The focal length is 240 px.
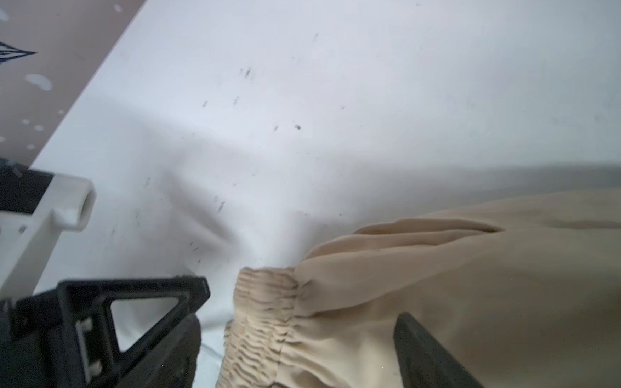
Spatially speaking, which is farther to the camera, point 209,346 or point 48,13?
point 48,13

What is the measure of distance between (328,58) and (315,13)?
0.069 meters

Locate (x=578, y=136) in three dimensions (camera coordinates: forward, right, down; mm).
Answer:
(205, 219, -44)

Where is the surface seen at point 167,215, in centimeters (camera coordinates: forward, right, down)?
(24.3, -15.0, 2.1)

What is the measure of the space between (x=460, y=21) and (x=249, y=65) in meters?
0.233

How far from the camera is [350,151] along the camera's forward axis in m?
0.231

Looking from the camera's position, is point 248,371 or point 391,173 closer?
point 248,371

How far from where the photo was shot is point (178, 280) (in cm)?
16.0

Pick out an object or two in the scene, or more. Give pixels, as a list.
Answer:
- beige shorts (476, 274)

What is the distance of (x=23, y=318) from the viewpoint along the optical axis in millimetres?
117

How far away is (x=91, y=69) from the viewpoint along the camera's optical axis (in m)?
0.372

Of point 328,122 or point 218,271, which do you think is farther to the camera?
point 328,122

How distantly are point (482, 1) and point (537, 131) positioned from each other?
0.147m

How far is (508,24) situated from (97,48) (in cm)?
56.5

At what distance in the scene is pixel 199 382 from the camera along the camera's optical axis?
196mm

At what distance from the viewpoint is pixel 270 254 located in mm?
215

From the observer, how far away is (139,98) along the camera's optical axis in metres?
0.297

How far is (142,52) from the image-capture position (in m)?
0.321
